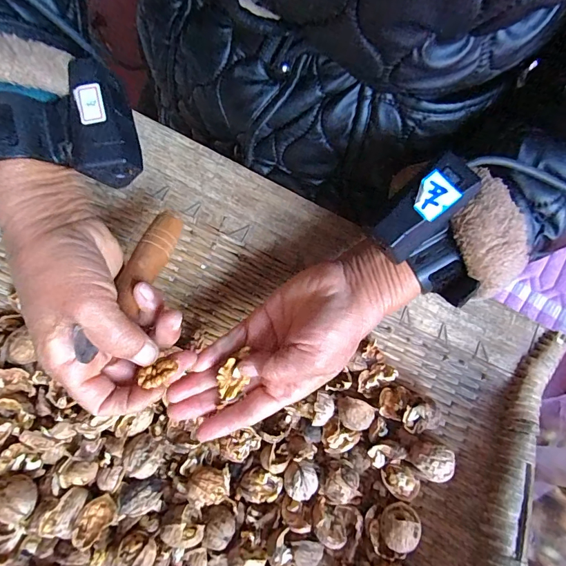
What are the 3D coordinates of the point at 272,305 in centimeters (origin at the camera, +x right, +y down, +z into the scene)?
(-0.8, 1.6, 28.5)

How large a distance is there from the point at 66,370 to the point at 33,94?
0.159 m

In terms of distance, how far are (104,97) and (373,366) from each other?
0.911 ft

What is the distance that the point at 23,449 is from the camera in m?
0.308

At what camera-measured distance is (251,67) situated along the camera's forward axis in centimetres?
28.3

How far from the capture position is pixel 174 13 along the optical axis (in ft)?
0.988

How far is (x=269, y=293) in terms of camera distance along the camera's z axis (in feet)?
1.110

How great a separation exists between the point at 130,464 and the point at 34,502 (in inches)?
2.61

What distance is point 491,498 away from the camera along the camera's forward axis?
0.303m

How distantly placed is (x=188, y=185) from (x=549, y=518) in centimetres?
43.0

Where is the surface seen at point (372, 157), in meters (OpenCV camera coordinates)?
(0.070, -0.098, 0.305)

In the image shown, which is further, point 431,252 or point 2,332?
point 2,332

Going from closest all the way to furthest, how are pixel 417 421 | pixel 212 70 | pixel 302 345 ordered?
pixel 302 345
pixel 212 70
pixel 417 421

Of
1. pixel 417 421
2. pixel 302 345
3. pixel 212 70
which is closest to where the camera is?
pixel 302 345

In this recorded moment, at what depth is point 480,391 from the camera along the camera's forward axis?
336mm

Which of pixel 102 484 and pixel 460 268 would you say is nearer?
pixel 460 268

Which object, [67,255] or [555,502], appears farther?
[555,502]

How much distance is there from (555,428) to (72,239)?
0.415 m

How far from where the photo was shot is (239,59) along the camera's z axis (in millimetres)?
287

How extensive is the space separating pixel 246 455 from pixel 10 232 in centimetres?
24.0

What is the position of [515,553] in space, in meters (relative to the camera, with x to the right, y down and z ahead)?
(0.170, 0.198, 0.280)

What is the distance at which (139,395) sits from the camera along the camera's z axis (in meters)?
0.245

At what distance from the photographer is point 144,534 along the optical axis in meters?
0.306
